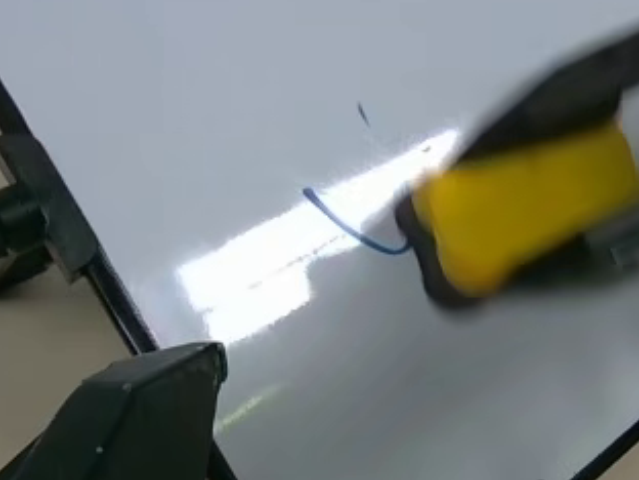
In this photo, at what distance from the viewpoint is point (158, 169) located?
0.18 meters

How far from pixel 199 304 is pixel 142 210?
2.4 centimetres

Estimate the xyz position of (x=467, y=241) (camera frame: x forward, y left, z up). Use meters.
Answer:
(0.189, -0.035, 0.000)

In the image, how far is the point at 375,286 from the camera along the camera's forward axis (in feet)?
0.63

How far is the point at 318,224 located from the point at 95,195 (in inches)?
1.92

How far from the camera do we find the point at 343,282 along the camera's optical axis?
19.0 cm

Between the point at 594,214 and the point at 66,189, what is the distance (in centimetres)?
11.8

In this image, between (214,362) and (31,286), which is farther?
(31,286)

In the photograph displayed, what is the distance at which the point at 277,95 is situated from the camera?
20.0cm

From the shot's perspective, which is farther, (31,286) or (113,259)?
(31,286)

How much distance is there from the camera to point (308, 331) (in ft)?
0.60

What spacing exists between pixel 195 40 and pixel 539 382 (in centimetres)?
11.7

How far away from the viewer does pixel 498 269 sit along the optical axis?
0.19m

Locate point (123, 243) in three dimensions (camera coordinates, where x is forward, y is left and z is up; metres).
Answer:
(0.177, 0.040, -0.001)

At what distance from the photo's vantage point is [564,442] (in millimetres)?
197

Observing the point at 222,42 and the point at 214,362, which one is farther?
the point at 222,42

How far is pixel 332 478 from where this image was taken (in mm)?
177

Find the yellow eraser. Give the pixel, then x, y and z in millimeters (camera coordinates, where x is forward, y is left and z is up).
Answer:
(533, 206), at (190, -51, 8)
